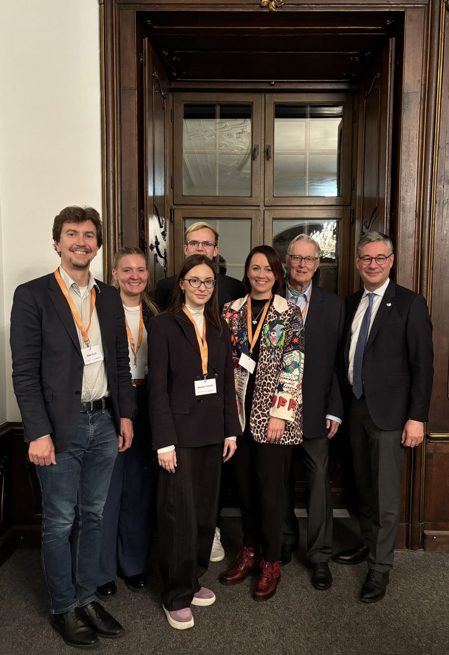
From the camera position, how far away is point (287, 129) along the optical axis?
3.87 meters

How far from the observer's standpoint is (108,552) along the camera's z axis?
7.95 feet

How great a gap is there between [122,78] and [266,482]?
247cm

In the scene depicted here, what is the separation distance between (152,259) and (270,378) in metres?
1.39

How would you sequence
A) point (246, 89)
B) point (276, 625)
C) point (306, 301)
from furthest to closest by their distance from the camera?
point (246, 89) > point (306, 301) > point (276, 625)

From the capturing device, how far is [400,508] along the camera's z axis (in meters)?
2.95

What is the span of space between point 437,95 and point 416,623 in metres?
2.88

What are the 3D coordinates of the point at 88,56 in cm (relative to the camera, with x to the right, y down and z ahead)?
(-81, -162, 280)

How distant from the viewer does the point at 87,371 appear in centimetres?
205

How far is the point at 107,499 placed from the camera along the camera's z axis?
7.84ft

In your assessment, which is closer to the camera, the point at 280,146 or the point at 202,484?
the point at 202,484

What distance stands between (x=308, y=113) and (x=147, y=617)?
3.68 meters

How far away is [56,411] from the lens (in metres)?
1.94

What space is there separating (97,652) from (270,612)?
819 millimetres

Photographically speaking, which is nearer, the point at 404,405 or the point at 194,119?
the point at 404,405

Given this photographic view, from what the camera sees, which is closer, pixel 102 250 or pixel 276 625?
pixel 276 625

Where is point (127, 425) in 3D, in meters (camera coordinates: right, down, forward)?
(-0.46, 0.47, 2.24)

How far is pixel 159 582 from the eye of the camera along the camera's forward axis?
254 centimetres

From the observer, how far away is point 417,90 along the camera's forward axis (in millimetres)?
2832

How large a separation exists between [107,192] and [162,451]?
1.62m

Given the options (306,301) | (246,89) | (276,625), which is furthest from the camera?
(246,89)

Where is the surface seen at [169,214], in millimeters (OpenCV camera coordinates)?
(-444, -920, 3820)

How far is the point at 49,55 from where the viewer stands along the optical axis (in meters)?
2.77
